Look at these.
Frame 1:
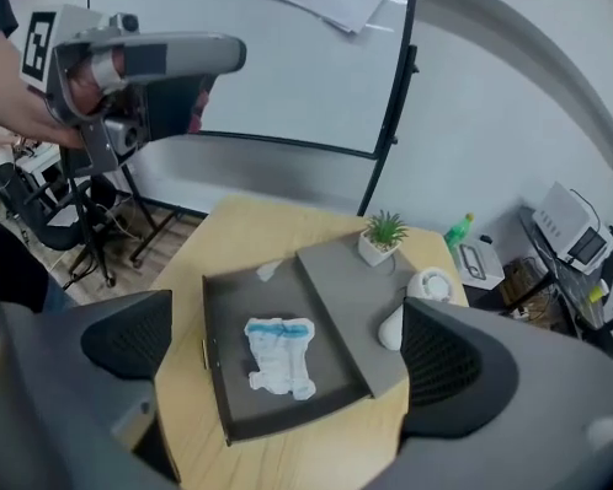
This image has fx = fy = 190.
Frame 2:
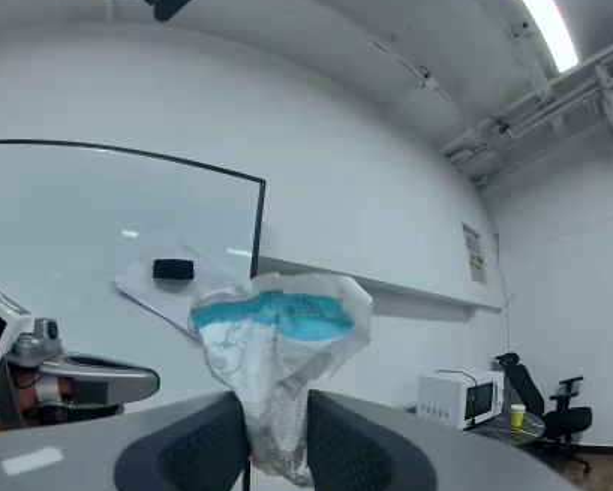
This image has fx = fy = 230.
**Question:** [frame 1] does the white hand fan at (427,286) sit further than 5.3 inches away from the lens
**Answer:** yep

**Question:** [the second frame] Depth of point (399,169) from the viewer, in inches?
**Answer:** 66.9

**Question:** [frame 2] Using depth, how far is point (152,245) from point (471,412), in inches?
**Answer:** 59.8

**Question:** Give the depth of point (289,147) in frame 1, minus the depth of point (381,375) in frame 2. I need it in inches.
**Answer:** -14.1

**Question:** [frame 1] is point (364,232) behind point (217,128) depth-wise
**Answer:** nope

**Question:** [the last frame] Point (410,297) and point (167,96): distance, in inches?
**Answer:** 74.1

